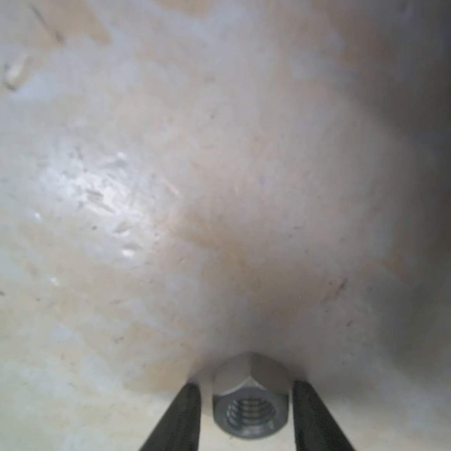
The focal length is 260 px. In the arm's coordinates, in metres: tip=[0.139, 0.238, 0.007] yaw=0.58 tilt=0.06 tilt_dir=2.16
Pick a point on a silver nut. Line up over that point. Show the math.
Silver nut: pixel (246, 410)
Spot straight below the gripper: (249, 388)
Error right in the picture ≈ -0.001 m
Error up in the picture ≈ -0.002 m
Picture right, in the arm's axes = (cos(yaw), sin(yaw)) = (cos(0.58), sin(0.58)) = (0.836, 0.548)
Picture up, in the arm's axes = (-sin(yaw), cos(yaw)) = (-0.548, 0.836)
Move = error right * picture right + error up * picture up = -0.001 * (0.836, 0.548) + (-0.002) * (-0.548, 0.836) = (0.000, -0.002) m
Goal = tip + move = (0.139, 0.238) + (0.000, -0.002) = (0.139, 0.236) m
Distance to move = sqrt(0.000^2 + (-0.002)^2) = 0.002 m
Lined up before moving (within 0.02 m)? 0.002 < 0.02, so yes
